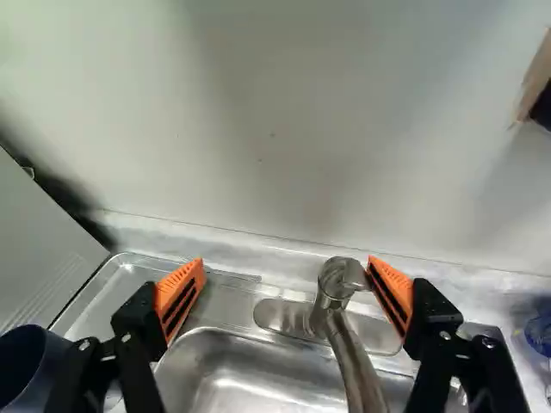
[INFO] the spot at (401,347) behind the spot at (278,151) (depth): 0.08 metres
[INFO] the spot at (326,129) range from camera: 0.23 metres
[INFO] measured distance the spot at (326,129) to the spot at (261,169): 0.11 metres
